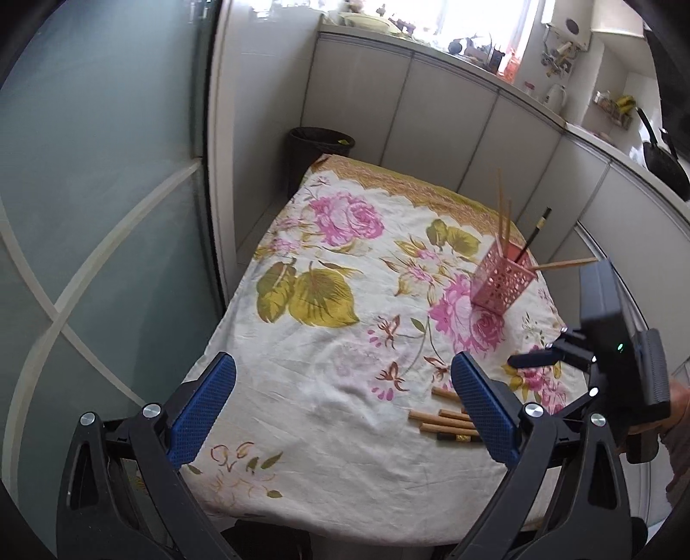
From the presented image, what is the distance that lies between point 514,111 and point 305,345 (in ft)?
4.15

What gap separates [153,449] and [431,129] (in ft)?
4.08

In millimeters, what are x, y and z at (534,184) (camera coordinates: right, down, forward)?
(961, -495, 1028)

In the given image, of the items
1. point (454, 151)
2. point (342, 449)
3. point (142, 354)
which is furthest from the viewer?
point (454, 151)

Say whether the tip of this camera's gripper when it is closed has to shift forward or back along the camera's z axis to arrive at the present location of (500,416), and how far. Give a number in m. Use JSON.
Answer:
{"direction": "back", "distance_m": 0.064}

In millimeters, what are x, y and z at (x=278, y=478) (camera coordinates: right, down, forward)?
(-56, 167, 174)

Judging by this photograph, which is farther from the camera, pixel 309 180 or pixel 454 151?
pixel 454 151

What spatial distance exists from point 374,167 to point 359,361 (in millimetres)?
569

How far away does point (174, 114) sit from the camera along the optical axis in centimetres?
19.9

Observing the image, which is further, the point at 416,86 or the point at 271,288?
the point at 416,86

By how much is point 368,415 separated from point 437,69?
3.904 feet

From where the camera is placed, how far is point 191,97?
21.1 cm

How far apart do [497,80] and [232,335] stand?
1.27 m

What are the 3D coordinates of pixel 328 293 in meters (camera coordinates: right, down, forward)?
(-0.020, 0.015, 0.339)

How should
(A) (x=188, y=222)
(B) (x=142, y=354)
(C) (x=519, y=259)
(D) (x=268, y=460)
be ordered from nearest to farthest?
1. (D) (x=268, y=460)
2. (B) (x=142, y=354)
3. (A) (x=188, y=222)
4. (C) (x=519, y=259)

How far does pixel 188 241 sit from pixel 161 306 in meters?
0.10

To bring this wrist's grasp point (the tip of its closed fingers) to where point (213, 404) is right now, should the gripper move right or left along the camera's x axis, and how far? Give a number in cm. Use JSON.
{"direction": "left", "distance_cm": 4.8}

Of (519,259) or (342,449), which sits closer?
(342,449)

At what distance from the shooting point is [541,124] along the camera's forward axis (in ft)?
2.66

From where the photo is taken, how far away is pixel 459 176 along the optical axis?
43.64 inches

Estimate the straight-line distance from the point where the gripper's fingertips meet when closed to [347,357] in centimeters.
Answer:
16.1

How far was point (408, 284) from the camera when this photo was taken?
15.48 inches

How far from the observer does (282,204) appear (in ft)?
3.38

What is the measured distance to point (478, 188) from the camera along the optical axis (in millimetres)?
1129

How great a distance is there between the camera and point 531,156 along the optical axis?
36.83 inches

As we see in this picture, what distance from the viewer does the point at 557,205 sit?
0.87m

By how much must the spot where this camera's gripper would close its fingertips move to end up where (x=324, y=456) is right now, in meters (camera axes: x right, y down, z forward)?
(-0.018, 0.122, 0.071)
